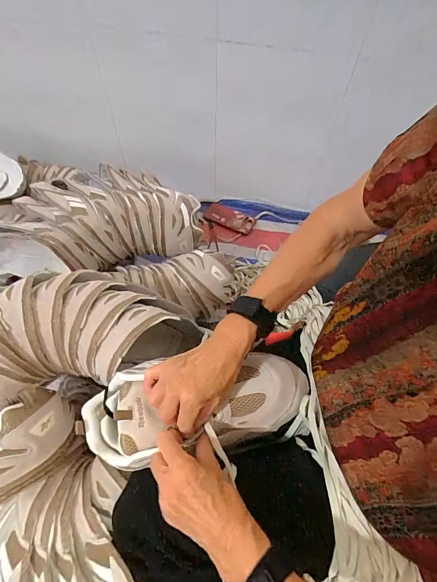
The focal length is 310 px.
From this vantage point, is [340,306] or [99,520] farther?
[99,520]

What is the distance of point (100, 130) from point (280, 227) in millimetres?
638

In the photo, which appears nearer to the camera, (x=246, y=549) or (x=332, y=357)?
(x=246, y=549)

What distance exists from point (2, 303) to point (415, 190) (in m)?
0.48

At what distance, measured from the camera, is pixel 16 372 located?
0.39 metres

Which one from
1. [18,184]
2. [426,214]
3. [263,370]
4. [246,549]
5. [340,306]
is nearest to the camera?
[426,214]

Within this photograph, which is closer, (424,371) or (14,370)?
(424,371)

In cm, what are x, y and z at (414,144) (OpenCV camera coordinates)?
(15.3, -11.5, 23.9)

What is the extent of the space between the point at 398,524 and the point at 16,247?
0.78m

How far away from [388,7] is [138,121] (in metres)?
0.67

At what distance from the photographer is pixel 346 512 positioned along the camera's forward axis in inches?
12.58

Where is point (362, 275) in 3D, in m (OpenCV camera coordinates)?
(0.136, -0.015, 0.290)

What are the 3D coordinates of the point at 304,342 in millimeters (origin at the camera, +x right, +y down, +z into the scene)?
(122, 73, 435)

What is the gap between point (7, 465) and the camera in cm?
36.8

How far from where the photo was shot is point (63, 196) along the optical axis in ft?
2.08

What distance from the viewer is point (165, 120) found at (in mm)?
995

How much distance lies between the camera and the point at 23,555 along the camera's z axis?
14.27 inches

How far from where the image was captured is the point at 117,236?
643 millimetres

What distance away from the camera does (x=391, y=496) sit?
267 millimetres

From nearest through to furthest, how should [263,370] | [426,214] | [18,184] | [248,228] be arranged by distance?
[426,214]
[263,370]
[18,184]
[248,228]

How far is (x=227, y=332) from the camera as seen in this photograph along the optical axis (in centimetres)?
34.6

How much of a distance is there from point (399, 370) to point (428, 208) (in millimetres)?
136

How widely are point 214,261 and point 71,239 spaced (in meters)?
0.29
